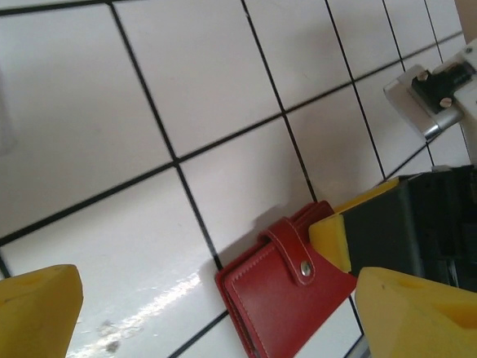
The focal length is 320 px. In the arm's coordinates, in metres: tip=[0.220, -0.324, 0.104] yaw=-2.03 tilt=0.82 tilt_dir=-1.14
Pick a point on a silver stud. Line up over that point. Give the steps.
Silver stud: at (306, 267)
Spot straight below the gripper: (119, 249)
Error right in the picture: about 0.114 m
Error up in the picture: about -0.017 m
Picture right, in the arm's axes = (cos(yaw), sin(yaw)) = (cos(-2.03), sin(-2.03)) = (-0.443, -0.896)
Picture up, in the arm's axes = (-sin(yaw), cos(yaw)) = (0.896, -0.443)
Move = error right * picture right + error up * picture up = 0.114 * (-0.443, -0.896) + (-0.017) * (0.896, -0.443) = (-0.066, -0.095) m
Goal = tip + move = (0.220, -0.324) + (-0.066, -0.095) = (0.154, -0.419) m
Distance to move = sqrt((-0.066)^2 + (-0.095)^2) = 0.116 m
Already lined up (within 0.02 m)? 0.116 >= 0.02, so no
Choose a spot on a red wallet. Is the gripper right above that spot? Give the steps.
Red wallet: at (280, 290)
Spot straight below the gripper: (119, 249)
Error right in the picture: about 0.095 m
Error up in the picture: about -0.030 m
Picture right, in the arm's axes = (cos(yaw), sin(yaw)) = (cos(-2.03), sin(-2.03)) = (-0.443, -0.896)
Picture up, in the arm's axes = (-sin(yaw), cos(yaw)) = (0.896, -0.443)
Move = error right * picture right + error up * picture up = 0.095 * (-0.443, -0.896) + (-0.030) * (0.896, -0.443) = (-0.069, -0.072) m
Goal = tip + move = (0.220, -0.324) + (-0.069, -0.072) = (0.151, -0.396) m
Distance to move = sqrt((-0.069)^2 + (-0.072)^2) = 0.100 m
Lined up (within 0.02 m)? 0.100 >= 0.02, so no
